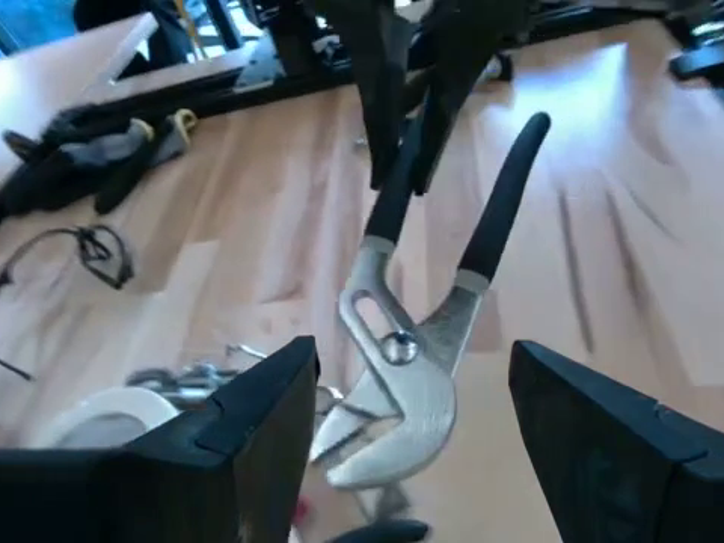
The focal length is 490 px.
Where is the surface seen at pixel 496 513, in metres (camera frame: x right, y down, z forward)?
(0.067, 0.121, 0.242)

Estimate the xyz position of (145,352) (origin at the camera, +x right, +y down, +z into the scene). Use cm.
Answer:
(-16.9, 6.3, 37.7)

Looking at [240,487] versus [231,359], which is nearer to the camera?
[240,487]

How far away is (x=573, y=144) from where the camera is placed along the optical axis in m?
0.402

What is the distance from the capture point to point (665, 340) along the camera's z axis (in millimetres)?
275

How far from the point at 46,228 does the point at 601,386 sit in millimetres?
616

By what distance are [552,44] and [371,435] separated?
1.610ft

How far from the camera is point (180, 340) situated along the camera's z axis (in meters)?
0.376

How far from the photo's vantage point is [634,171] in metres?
0.365

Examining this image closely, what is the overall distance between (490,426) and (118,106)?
66.1 centimetres

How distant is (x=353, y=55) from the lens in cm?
19.3

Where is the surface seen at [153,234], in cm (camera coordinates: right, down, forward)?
(-20.7, -3.6, 47.9)

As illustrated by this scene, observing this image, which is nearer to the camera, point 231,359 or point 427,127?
point 427,127

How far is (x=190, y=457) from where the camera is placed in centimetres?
5.7

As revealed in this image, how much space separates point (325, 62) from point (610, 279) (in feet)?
1.359

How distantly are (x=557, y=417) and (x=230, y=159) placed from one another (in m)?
0.509

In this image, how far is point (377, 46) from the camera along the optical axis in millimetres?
189

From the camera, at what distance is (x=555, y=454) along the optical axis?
83 millimetres

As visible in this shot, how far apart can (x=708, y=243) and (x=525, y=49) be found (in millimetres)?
308

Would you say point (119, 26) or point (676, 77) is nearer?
point (676, 77)

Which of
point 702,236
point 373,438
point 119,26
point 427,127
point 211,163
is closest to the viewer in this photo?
point 373,438

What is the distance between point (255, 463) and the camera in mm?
67

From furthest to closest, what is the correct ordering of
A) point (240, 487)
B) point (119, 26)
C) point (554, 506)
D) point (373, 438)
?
point (119, 26) → point (373, 438) → point (554, 506) → point (240, 487)
